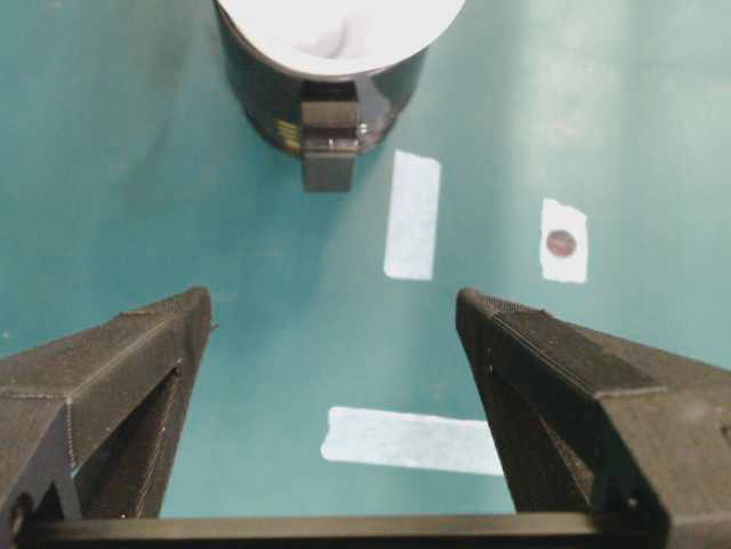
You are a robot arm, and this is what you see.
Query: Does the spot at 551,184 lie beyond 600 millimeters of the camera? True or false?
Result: false
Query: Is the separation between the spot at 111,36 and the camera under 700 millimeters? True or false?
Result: true
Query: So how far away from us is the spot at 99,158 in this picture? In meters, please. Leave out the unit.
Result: 0.277
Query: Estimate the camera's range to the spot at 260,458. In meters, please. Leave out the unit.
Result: 0.250
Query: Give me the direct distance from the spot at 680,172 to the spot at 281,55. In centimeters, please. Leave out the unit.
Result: 17.7
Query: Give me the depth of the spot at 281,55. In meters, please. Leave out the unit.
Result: 0.201
